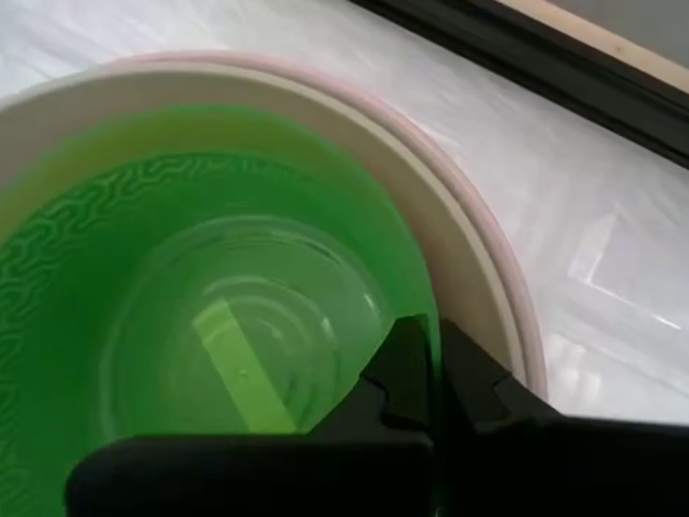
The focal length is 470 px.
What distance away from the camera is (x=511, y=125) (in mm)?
212

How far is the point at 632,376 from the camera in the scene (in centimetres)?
19.1

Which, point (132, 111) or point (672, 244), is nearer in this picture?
point (132, 111)

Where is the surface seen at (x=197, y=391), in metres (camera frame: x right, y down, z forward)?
(-0.045, 0.040, 0.143)

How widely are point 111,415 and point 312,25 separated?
18.9 centimetres

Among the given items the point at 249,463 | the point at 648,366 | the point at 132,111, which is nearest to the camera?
the point at 249,463

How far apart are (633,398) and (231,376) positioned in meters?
0.17

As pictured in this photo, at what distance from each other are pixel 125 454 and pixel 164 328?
0.12 metres

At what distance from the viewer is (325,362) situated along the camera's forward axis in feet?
0.46

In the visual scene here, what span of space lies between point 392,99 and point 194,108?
0.383 ft

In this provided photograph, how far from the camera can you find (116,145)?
5.14 inches

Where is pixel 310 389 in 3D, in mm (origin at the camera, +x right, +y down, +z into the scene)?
(-10, 39, 139)

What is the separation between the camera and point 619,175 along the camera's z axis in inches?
8.03

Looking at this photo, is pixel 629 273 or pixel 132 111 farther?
pixel 629 273

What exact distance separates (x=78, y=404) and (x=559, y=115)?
22.1 cm

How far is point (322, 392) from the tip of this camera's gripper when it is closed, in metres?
0.04

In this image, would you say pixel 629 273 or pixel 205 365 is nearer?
pixel 205 365

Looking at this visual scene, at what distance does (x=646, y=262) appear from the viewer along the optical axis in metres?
0.20

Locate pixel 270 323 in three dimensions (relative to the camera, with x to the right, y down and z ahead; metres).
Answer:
(-0.022, 0.020, 0.142)

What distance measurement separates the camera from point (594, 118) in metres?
0.21

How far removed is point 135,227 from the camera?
0.469 ft

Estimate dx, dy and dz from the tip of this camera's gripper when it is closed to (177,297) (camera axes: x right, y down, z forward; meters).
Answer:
(-0.067, -0.007, 0.039)

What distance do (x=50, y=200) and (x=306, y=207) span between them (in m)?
0.07

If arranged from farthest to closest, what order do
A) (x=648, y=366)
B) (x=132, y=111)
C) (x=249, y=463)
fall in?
(x=648, y=366) → (x=132, y=111) → (x=249, y=463)

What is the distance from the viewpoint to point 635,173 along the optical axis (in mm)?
204

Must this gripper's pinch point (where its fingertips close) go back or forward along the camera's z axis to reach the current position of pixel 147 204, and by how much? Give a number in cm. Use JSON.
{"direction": "forward", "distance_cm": 3.2}

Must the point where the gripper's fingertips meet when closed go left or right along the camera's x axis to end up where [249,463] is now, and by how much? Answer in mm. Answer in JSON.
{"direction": "left", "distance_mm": 22}
